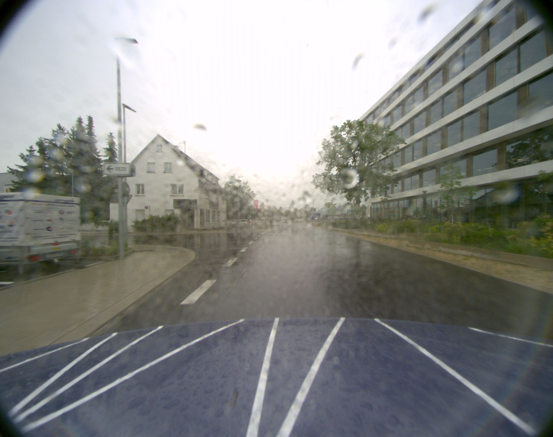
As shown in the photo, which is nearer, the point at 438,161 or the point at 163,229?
the point at 163,229

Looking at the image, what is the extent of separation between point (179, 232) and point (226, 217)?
1463 centimetres

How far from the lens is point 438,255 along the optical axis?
27.6ft

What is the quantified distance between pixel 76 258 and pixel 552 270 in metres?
13.8

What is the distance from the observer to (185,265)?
743 cm

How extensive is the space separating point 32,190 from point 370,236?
138 ft

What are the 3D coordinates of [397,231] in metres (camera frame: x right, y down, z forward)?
(8.51, 0.77, 13.83)

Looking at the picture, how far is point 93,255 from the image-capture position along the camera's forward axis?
6.99 metres

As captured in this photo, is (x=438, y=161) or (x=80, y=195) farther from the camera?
(x=438, y=161)

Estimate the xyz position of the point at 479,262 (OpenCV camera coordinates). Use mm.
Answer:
(7057, 1452, 6779)

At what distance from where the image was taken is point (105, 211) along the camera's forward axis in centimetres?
2607

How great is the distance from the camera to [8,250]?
197 inches

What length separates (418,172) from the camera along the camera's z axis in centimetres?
3393

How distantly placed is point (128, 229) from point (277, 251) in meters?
22.7

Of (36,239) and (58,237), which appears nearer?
(36,239)

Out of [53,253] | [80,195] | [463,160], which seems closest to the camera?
[53,253]

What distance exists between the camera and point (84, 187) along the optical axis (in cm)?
2473

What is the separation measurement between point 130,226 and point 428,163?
136 feet

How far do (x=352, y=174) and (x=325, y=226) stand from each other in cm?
1414

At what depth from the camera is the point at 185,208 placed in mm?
23856

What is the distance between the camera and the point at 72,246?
616cm

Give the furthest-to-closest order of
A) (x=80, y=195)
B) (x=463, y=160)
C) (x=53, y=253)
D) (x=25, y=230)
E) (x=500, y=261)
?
1. (x=463, y=160)
2. (x=80, y=195)
3. (x=500, y=261)
4. (x=53, y=253)
5. (x=25, y=230)

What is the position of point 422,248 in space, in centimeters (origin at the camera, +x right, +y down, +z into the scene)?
(703, 135, 942)
